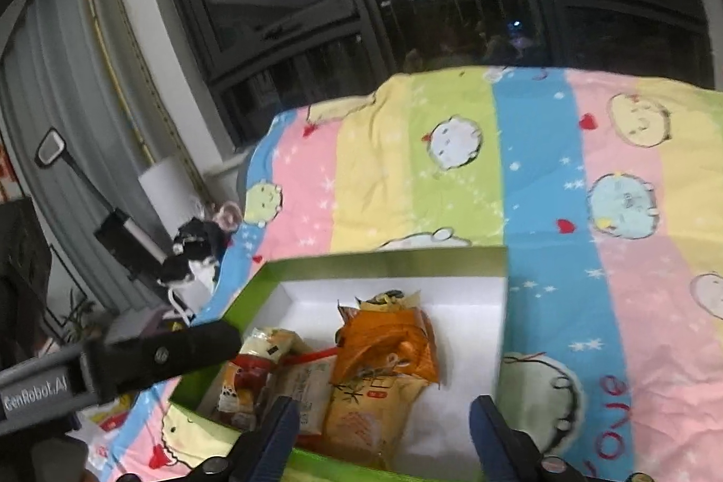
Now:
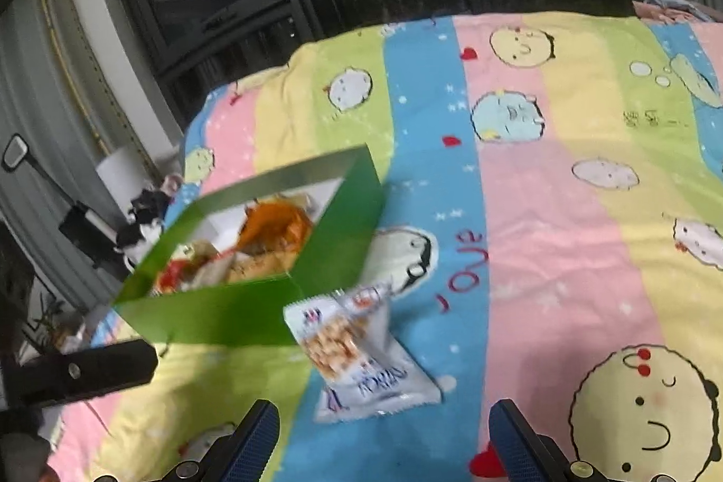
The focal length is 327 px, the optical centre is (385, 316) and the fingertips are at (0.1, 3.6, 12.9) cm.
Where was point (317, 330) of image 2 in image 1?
out of view
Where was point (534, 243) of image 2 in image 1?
[669, 398]
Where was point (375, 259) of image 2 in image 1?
[514, 399]
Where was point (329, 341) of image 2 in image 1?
out of view
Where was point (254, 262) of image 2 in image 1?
[370, 388]
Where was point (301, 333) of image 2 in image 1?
out of view
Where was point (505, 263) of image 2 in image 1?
[645, 423]
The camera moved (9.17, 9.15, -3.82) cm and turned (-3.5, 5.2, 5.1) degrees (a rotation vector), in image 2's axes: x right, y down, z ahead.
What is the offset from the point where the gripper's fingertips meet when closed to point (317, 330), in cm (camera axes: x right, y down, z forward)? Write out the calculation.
Same point in image 1: out of view, so can't triangulate
Depth: about 18.2 cm
Right of the camera = (x - centre x) * depth / focal length = (317 - 385) * 18.2 / 327 = -3.8 cm
Down from the camera = (y - centre y) * depth / focal length = (330 - 316) * 18.2 / 327 = 0.8 cm
Offset = (right, down, depth) - fingertips = (-3.8, 0.8, 18.2) - (0.1, 3.6, 12.9) = (-3.9, -2.8, 5.3) cm
If I closed now, would that point be between the fingertips? no
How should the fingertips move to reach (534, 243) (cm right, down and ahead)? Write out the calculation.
Same point in image 1: (669, 398)
Lens distortion: too large to triangulate
Depth: about 23.6 cm
Right of the camera: about 11.9 cm
Down from the camera: about -5.9 cm
Offset = (right, down, depth) - fingertips = (11.9, -5.9, 23.6) - (0.1, 3.6, 12.9) = (11.8, -9.5, 10.7) cm
If I closed now, would that point be between the fingertips? no
